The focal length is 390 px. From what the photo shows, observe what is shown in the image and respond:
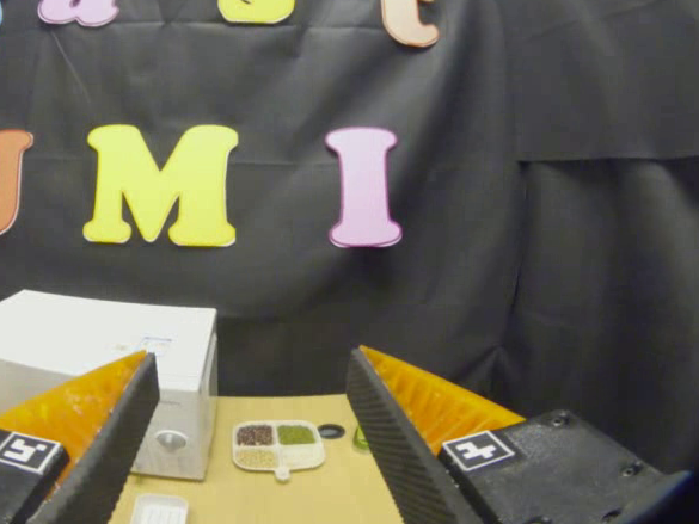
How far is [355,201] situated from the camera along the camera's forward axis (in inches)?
33.70

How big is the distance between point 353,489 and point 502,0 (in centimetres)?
132.6

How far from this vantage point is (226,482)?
1.643 ft

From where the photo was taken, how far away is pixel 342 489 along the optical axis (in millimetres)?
520

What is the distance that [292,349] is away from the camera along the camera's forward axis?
90.0 cm

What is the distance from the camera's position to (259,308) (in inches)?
33.65

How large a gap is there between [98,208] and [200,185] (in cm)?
24.9

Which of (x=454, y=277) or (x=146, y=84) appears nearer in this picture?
(x=146, y=84)

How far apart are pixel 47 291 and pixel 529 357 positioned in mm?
1218

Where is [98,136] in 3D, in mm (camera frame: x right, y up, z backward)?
(-554, 315, -682)

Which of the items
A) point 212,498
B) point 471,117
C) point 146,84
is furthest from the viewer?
point 471,117

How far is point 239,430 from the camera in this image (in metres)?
0.646

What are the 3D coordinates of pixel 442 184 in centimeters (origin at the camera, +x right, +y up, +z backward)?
(23.3, 20.2, -89.9)

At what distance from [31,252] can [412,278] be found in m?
0.926

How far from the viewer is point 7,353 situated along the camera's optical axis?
35.3cm

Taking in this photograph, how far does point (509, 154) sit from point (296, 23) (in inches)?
25.59

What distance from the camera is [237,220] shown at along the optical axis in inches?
31.92

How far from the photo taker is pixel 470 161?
2.964 feet

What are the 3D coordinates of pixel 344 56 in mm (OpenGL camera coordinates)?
(18, 538, -787)

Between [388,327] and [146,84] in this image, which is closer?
[146,84]

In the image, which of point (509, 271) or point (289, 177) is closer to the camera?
point (289, 177)

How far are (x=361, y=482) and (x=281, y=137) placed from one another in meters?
0.794

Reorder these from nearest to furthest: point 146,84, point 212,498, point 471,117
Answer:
point 212,498 → point 146,84 → point 471,117
